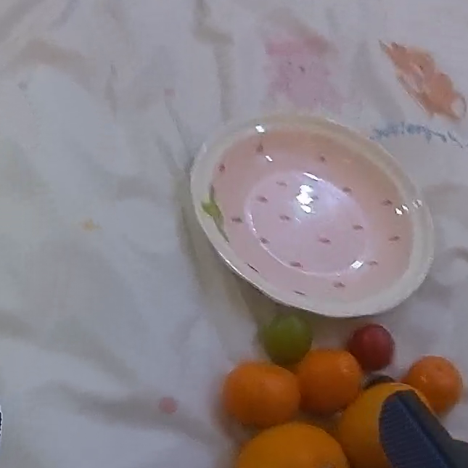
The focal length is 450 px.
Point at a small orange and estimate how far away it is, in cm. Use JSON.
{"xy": [329, 373], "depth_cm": 25.4}
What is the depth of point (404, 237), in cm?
33.9
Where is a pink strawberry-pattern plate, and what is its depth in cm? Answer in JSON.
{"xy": [308, 209], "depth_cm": 36.0}
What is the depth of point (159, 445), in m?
0.24
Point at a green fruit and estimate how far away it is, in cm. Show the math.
Pixel: (284, 337)
Endpoints: (271, 320), (303, 356)
Span in pixels = √((303 - 271)² + (356 - 320)²) = 48 px
Physical span ≈ 3.1 cm
Distance = focal length × physical span / span in pixels = 450 × 3.1 / 48 = 29.1 cm
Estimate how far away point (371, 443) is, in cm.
22.1
